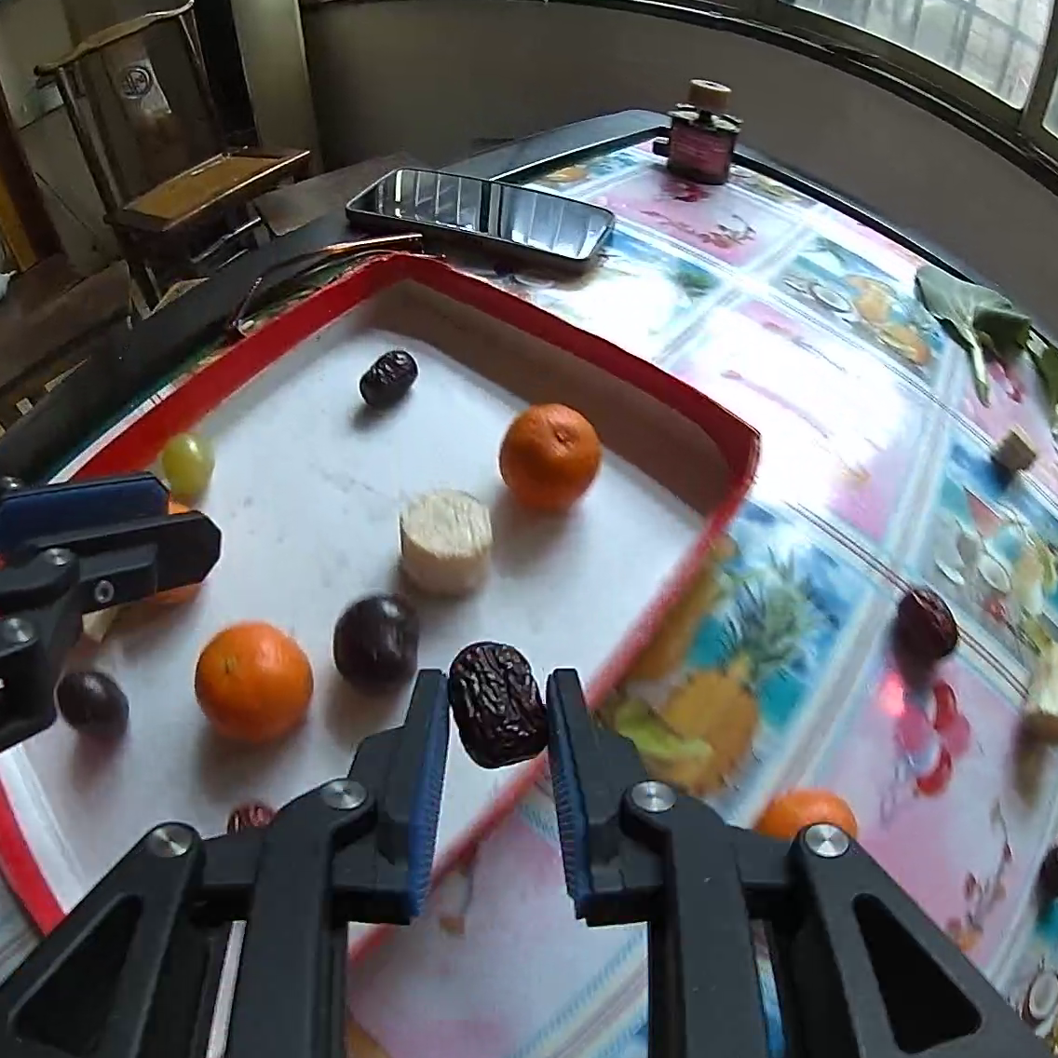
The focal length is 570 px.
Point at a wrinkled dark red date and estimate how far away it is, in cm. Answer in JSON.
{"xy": [496, 702], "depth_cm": 11.6}
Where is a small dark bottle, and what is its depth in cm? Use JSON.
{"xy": [703, 132], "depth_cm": 34.6}
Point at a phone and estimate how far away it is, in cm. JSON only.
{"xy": [481, 215], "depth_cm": 31.3}
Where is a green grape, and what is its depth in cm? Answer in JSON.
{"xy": [189, 460], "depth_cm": 20.4}
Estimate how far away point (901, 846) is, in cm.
14.0
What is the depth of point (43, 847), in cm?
13.8
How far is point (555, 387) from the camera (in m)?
0.239
